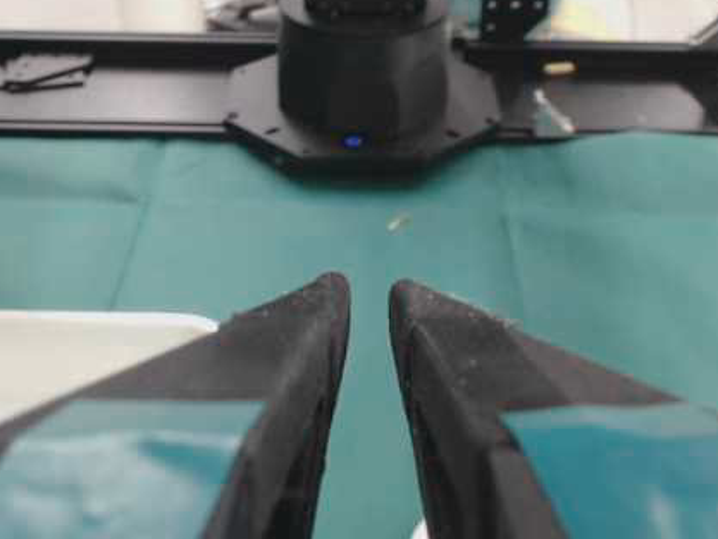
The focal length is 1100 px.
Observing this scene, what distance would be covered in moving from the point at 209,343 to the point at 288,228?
589mm

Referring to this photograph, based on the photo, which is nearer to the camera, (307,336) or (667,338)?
(307,336)

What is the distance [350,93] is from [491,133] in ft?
0.388

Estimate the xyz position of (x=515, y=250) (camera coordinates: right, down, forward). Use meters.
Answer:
(0.099, -0.012, 0.698)

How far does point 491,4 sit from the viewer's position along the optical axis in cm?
95.4

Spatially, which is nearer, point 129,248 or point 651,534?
point 651,534

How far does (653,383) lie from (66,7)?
252.0 cm

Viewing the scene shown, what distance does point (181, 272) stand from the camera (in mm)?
666

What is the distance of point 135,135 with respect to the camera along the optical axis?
0.813m

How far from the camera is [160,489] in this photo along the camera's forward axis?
90 mm

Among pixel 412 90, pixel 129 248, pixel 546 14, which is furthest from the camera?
pixel 546 14

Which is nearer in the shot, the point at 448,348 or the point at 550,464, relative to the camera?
the point at 550,464

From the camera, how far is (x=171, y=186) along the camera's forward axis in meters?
0.753

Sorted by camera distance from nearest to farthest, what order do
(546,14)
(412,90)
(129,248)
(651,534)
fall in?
(651,534)
(129,248)
(412,90)
(546,14)

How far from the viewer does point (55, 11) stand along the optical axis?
280.7 cm

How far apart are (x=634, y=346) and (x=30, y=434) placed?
562 mm

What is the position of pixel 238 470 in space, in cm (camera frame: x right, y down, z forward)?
(-1.0, 1.7, 9.4)

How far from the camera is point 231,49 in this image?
0.927 meters

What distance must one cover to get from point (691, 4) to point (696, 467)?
10.128 ft

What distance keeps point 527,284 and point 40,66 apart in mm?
475

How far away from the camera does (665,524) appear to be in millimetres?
78

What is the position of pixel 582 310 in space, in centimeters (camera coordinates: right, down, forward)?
(13.1, 2.4, 64.5)

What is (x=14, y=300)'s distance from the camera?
0.636 metres
